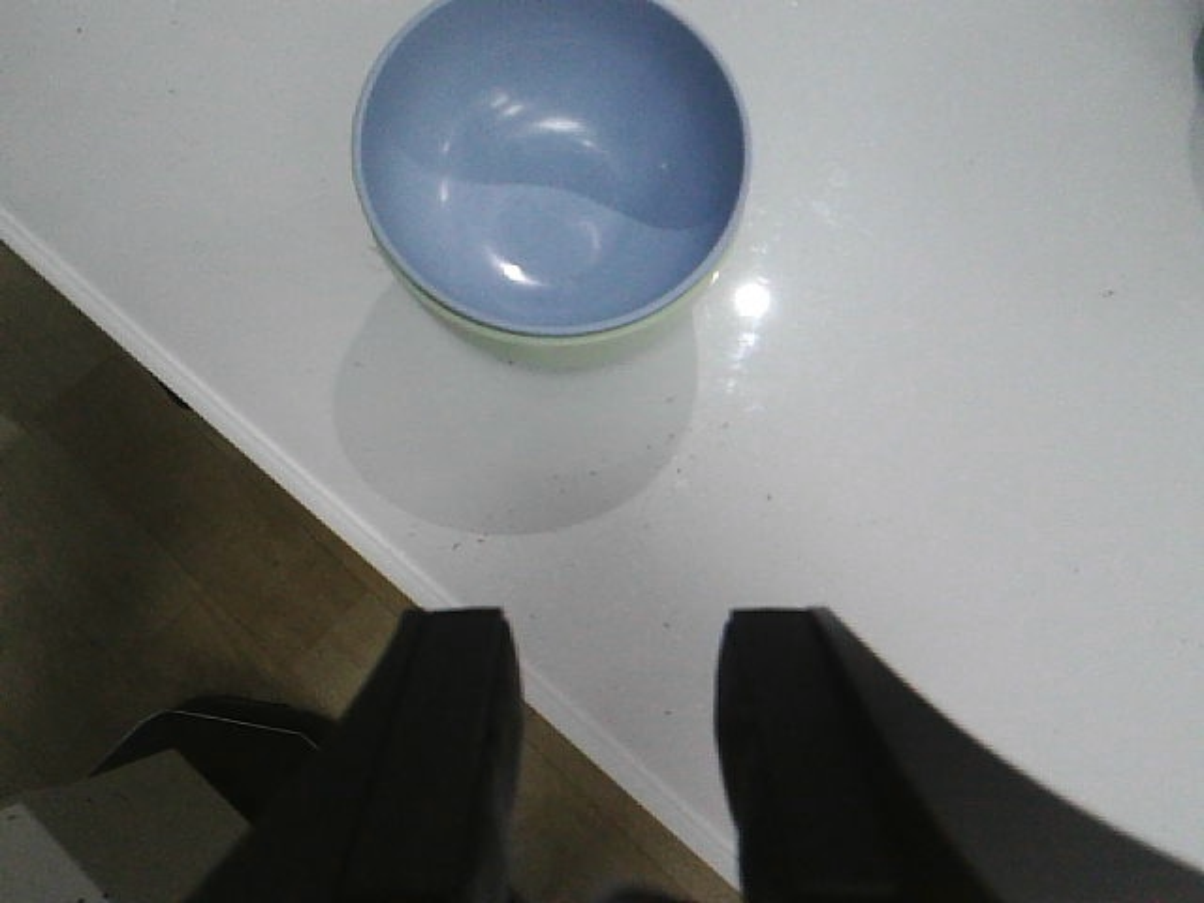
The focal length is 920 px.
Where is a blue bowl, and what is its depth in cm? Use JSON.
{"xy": [554, 145], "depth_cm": 36.8}
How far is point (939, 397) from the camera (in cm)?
35.7
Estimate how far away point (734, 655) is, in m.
0.104
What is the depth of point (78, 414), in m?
1.205
